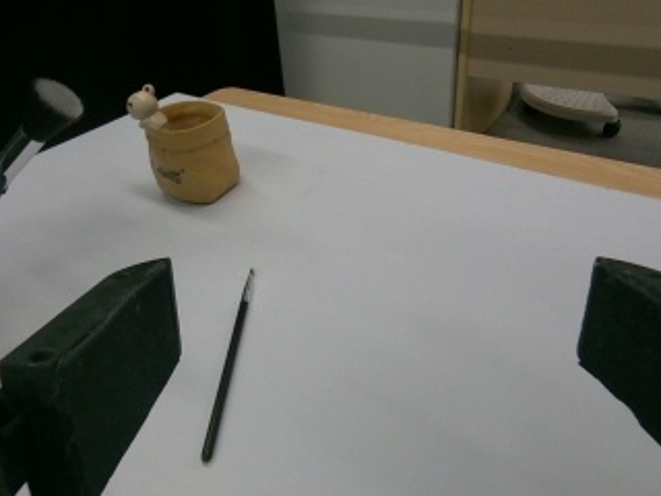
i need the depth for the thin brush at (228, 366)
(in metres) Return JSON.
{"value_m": 0.28}
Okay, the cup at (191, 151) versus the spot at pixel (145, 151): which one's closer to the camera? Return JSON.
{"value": "cup at (191, 151)"}
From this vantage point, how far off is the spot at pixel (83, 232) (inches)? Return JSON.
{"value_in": 16}
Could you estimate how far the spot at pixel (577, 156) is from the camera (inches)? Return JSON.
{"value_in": 19}
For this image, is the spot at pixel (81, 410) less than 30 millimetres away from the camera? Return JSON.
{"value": false}
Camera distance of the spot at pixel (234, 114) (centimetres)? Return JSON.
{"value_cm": 61}
